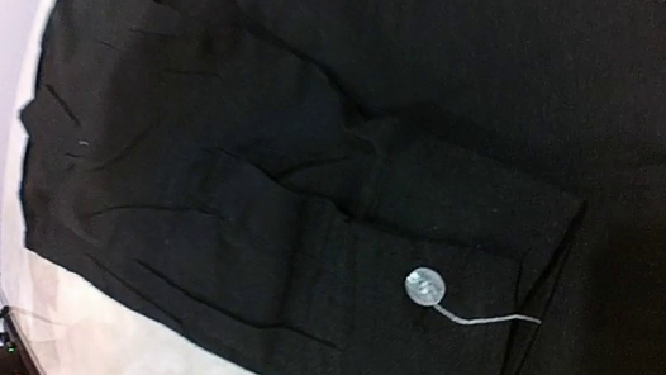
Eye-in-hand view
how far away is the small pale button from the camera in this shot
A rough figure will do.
I'd estimate 5 inches.
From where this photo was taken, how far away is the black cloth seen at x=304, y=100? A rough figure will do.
The camera is 6 inches from the black cloth seen at x=304, y=100.
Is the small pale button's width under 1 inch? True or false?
True.
